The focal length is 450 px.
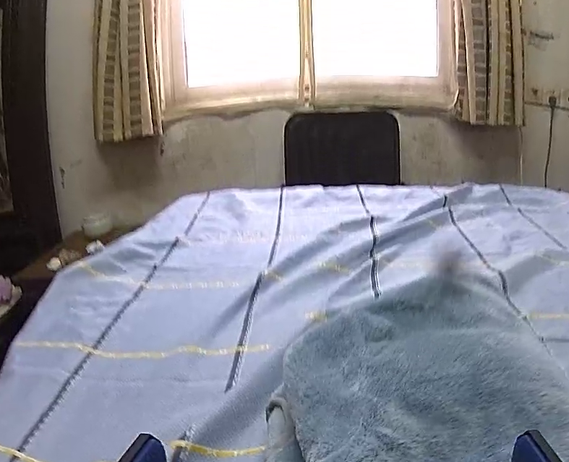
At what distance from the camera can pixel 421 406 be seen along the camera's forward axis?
20.3 centimetres

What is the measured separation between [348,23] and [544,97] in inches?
31.95

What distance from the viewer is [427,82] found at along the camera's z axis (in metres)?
1.59

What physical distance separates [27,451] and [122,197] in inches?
62.67

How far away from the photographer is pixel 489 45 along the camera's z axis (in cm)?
134.2

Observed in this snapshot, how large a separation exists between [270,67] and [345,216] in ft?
3.47

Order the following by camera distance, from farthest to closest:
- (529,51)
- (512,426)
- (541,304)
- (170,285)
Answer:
1. (529,51)
2. (170,285)
3. (541,304)
4. (512,426)

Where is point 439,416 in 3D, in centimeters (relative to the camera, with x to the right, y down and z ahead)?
(7.6, 9.1, 19.7)

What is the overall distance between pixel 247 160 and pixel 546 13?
4.361 feet

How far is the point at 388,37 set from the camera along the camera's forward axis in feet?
5.14

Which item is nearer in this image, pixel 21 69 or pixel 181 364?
pixel 181 364

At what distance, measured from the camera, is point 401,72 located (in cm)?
160.4

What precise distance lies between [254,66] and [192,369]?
1480 millimetres

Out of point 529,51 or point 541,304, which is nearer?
point 541,304

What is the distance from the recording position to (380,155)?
160.1 cm

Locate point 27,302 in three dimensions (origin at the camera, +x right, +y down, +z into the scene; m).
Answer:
(-0.958, 0.217, 1.443)

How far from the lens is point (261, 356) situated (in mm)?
400

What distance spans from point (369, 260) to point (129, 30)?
4.358 ft

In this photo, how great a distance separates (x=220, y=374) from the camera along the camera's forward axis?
14.95 inches

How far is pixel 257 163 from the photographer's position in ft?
5.57

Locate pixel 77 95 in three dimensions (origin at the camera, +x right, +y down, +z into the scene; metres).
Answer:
(-0.859, -0.590, 1.655)

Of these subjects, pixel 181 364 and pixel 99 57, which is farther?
pixel 99 57

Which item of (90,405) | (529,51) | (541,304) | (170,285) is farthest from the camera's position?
(529,51)
